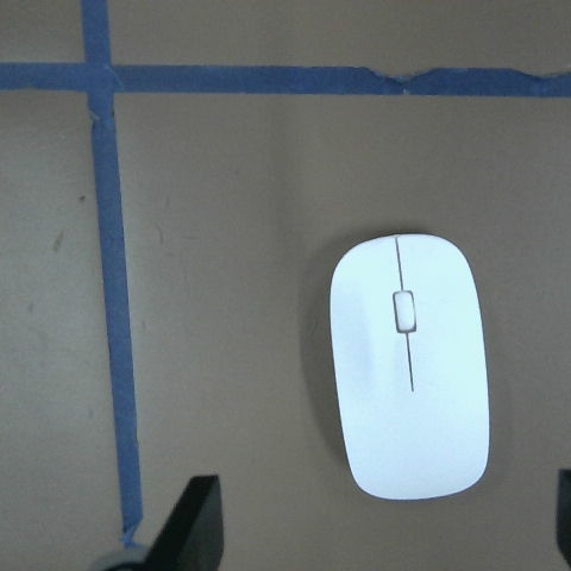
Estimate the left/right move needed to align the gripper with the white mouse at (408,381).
Right by 0.5 inches.
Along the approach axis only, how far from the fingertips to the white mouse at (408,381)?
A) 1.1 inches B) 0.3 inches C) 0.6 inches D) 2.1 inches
D)
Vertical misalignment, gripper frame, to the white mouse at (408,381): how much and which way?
Up by 0.6 inches.
